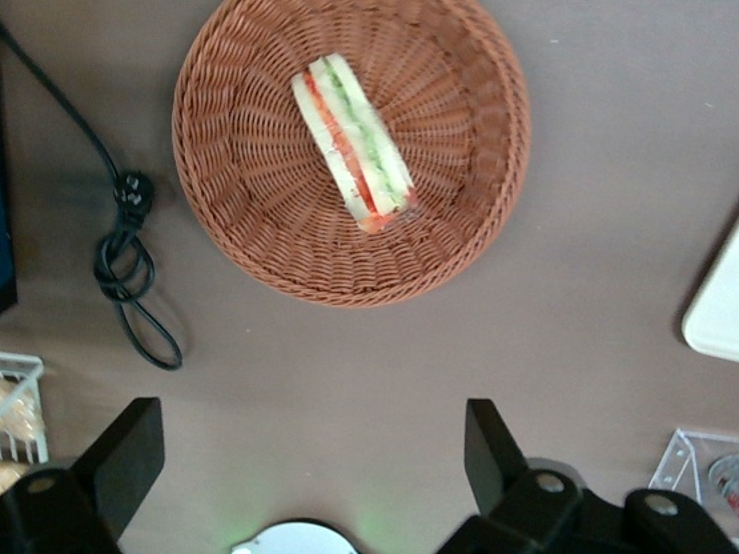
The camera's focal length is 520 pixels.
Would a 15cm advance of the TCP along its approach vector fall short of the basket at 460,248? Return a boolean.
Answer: true
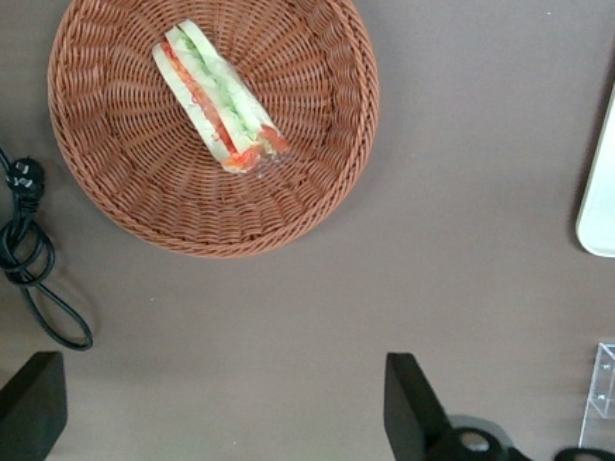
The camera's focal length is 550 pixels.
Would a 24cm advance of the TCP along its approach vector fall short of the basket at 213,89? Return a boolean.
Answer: true
